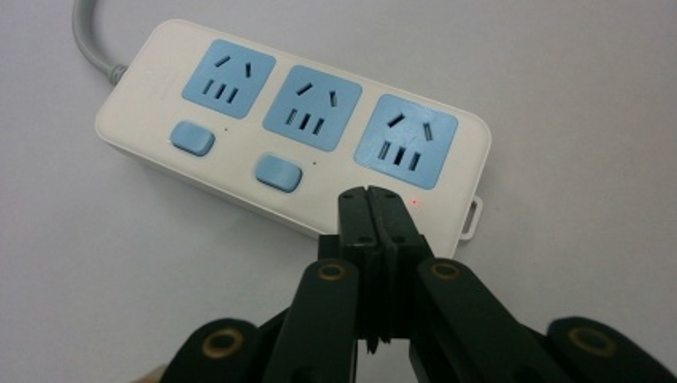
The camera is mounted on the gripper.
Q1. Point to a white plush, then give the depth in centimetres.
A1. Not in view.

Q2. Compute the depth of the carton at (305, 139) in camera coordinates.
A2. Not in frame.

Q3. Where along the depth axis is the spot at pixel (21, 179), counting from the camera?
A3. About 18.4 centimeters.

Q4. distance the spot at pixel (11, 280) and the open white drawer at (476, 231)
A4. Not visible.

